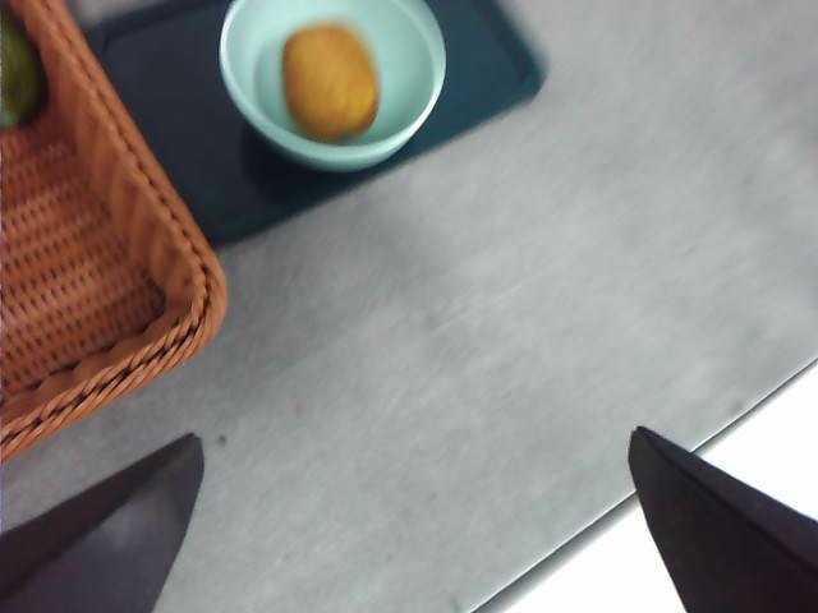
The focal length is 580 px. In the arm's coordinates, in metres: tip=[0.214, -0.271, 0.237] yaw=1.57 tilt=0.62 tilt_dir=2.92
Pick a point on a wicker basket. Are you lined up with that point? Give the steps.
Wicker basket: pixel (77, 256)
Going straight down, the gripper lands at: (361, 450)
Offset right in the picture ≈ -0.157 m
Offset up in the picture ≈ 0.104 m
Picture right, in the arm's axes = (cos(yaw), sin(yaw)) = (cos(1.57), sin(1.57)) = (0.001, 1.000)
Picture up, in the arm's axes = (-sin(yaw), cos(yaw)) = (-1.000, 0.001)
Move = offset right * picture right + offset up * picture up = -0.157 * (0.001, 1.000) + 0.104 * (-1.000, 0.001) = (-0.104, -0.157) m
Goal = tip + move = (0.214, -0.271) + (-0.104, -0.157) = (0.110, -0.428) m
Distance to move = sqrt((-0.104)^2 + (-0.157)^2) = 0.188 m
Lined up (within 0.02 m)? 0.188 >= 0.02, so no
